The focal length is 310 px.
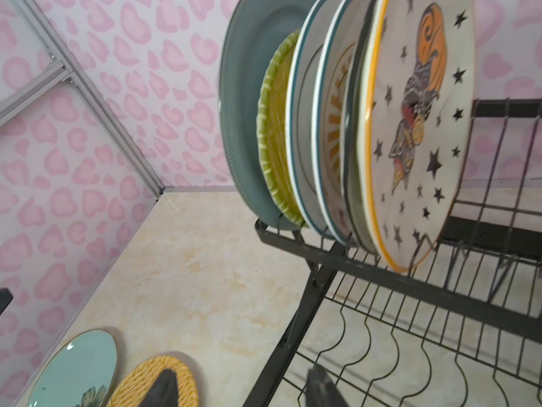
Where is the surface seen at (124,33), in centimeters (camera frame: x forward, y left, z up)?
(62.4, 31.2, 33.4)

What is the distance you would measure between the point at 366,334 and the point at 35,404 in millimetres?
606

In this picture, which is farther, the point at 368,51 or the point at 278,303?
the point at 278,303

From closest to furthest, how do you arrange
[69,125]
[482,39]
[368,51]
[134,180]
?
[368,51] < [482,39] < [69,125] < [134,180]

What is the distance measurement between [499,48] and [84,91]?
83.2cm

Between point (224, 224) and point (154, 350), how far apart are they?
0.289m

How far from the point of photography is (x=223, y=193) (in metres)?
0.800

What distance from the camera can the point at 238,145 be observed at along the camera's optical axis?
0.240 metres

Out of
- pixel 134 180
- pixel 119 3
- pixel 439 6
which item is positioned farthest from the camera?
pixel 134 180

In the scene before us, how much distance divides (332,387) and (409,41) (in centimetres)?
21.8

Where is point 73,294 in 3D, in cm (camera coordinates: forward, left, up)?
(74.4, 51.6, -22.4)

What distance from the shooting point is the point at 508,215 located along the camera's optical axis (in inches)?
20.00

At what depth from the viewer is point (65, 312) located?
72.7 centimetres

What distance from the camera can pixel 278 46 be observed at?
253mm

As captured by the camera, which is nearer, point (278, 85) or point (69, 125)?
point (278, 85)

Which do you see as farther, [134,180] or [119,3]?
[134,180]

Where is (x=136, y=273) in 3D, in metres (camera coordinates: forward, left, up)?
(0.705, 0.325, -0.158)

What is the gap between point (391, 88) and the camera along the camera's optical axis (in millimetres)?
210

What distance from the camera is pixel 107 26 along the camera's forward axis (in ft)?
2.040

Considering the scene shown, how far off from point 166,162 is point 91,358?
503mm

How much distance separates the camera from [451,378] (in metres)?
0.373

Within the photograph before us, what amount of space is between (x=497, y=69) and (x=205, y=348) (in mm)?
591

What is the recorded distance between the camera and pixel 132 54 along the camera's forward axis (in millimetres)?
650
